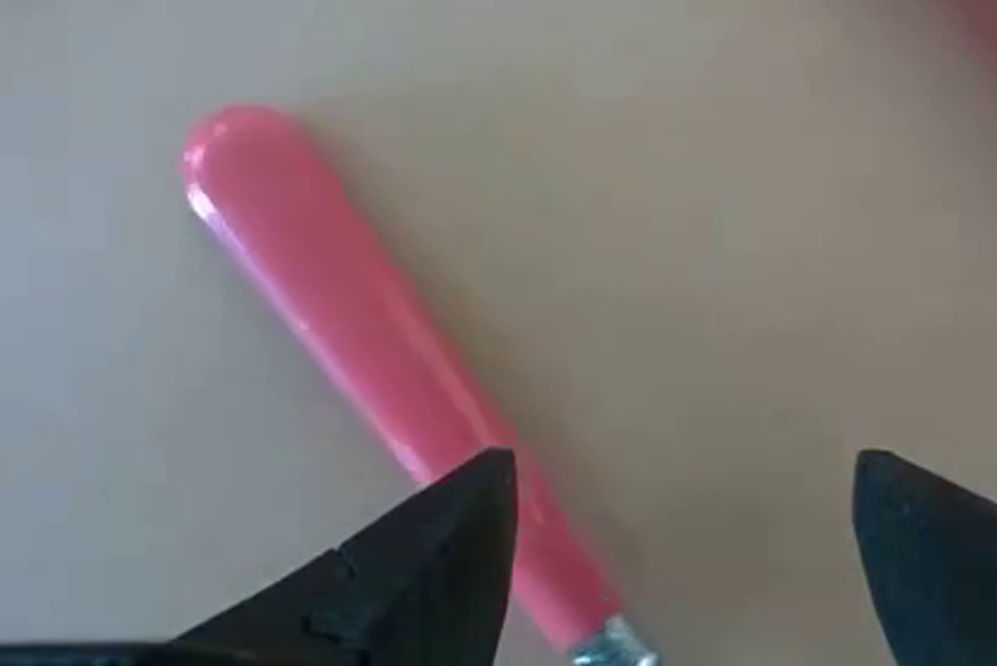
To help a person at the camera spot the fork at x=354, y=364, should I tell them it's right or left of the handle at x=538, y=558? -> Left.
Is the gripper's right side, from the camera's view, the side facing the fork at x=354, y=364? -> No.
